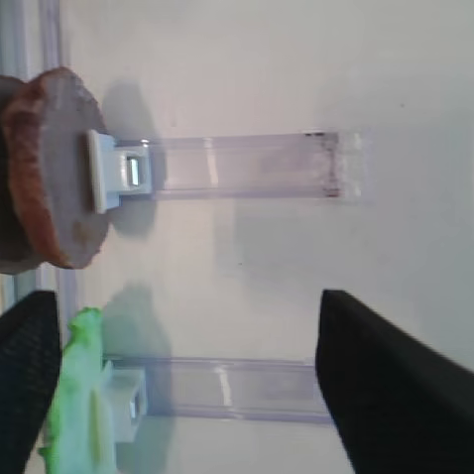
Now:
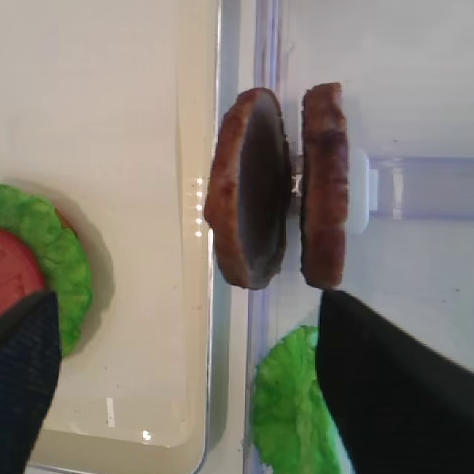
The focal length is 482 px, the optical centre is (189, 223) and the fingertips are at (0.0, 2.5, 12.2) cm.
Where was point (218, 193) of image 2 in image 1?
out of view
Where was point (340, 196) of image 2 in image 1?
[31, 175]
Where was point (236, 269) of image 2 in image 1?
out of view
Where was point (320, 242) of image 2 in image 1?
[28, 222]
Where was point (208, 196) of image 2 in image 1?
out of view
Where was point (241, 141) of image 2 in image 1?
out of view
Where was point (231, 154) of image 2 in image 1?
out of view
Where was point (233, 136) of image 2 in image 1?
out of view
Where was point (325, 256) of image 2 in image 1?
[36, 235]
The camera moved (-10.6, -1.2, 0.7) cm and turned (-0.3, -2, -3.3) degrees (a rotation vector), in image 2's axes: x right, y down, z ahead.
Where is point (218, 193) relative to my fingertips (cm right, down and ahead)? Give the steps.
In image 1: out of view, so can't triangulate
Depth: about 18.3 cm
Right of the camera = (x - centre x) * depth / focal length = (218 - 189) * 18.3 / 482 = 1.1 cm
Down from the camera = (y - centre y) * depth / focal length = (193 - 223) * 18.3 / 482 = -1.1 cm
From the fingertips = (right, down, depth) - fingertips = (1.1, -1.1, 18.3) - (0.0, 2.5, 12.2) = (1.1, -3.6, 6.1) cm
If I closed now, would that point be between the fingertips? no
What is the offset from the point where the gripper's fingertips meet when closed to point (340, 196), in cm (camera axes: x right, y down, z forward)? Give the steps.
In image 1: (31, 175)
Lens distortion: small
Corrected for the turn = (31, 175) rotated by (0.3, 2, 3.3) degrees = (52, 165)
Disparity in x = 52 - 340 = -288 px
Pixels from centre = 52 - 189 = -137 px
Depth = (focal length * move right - pixels from centre * move ahead) / disparity = (482 * (-10.6) - (-137) * 0.7) / (-288) = (-5109.2 - (-95.9)) / (-288) = -5013.3 / (-288) = 17.4 cm
Right of the camera = (x - centre x) * depth / focal length = (340 - 189) * 17.4 / 482 = 5.5 cm
Down from the camera = (y - centre y) * depth / focal length = (196 - 223) * 17.4 / 482 = -1.0 cm
From the fingertips = (right, down, depth) - fingertips = (5.5, -1.0, 17.4) - (0.0, 2.5, 12.2) = (5.5, -3.5, 5.2) cm
If I closed now, would that point be between the fingertips? no
